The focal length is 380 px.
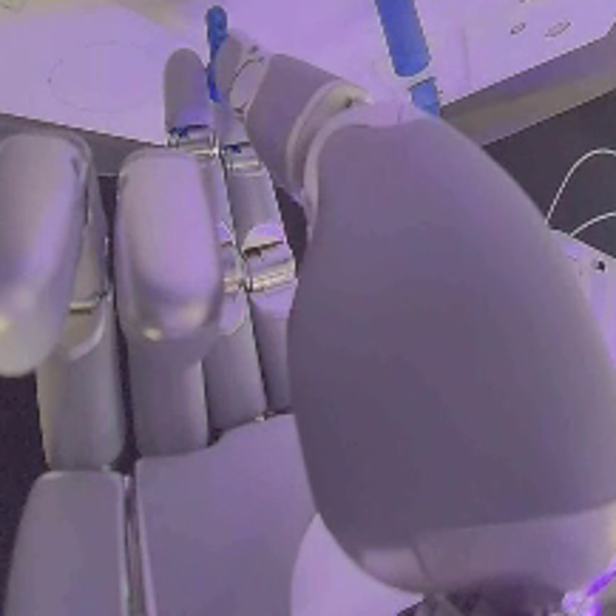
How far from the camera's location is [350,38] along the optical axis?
19.6 centimetres

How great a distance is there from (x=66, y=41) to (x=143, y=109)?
83 millimetres

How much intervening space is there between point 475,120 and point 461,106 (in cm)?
11.6

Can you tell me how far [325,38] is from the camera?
0.19 metres

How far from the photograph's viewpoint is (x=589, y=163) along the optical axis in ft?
2.08

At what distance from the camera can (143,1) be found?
0.422 ft

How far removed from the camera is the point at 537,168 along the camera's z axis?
26.75 inches

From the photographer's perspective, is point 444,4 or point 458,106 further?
point 458,106

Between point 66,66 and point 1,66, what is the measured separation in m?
0.03

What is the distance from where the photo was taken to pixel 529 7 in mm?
192

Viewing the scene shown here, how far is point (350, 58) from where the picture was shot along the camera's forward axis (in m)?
0.22

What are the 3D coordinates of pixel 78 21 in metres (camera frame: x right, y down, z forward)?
(-0.103, -0.092, 0.128)

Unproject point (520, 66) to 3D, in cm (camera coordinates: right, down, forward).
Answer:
(21.4, -18.2, 30.8)

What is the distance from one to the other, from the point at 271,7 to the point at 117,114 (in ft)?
0.41

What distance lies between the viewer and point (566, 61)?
332 millimetres
